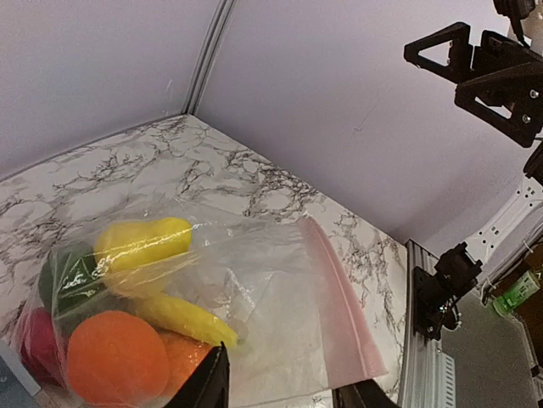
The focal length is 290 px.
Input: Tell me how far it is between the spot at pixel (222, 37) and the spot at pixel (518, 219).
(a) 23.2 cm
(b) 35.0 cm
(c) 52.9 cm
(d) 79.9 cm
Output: d
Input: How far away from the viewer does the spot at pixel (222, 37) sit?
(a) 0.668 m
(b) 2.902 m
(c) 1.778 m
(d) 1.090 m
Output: a
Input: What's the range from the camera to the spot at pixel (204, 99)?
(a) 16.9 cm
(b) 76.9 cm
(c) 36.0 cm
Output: b
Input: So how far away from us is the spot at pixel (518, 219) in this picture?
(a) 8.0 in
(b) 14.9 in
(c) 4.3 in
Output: b
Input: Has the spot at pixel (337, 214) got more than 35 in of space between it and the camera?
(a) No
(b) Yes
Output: a
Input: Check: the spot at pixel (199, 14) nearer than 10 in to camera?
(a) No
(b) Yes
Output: a
